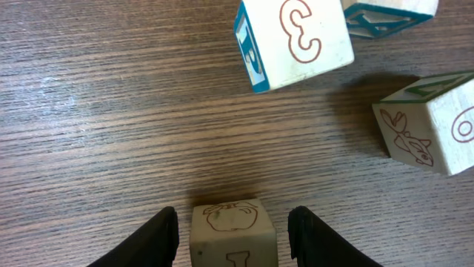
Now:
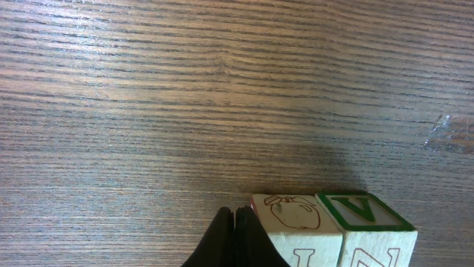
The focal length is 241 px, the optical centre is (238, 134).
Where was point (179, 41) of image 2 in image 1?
out of view
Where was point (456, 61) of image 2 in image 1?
out of view
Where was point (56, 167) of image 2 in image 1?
out of view
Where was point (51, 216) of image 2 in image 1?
out of view
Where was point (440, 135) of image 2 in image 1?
out of view
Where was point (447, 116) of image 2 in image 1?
out of view
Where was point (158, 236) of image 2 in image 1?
out of view
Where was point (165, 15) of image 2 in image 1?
out of view
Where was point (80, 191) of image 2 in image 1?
out of view
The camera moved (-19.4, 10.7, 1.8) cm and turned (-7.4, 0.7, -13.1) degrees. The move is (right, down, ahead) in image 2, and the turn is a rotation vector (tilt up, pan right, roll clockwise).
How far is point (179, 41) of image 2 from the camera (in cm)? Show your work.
In image 1: out of view, so can't triangulate
Depth ~ 9.6 cm
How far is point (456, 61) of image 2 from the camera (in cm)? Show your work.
In image 1: out of view, so can't triangulate
Depth ~ 10.6 cm
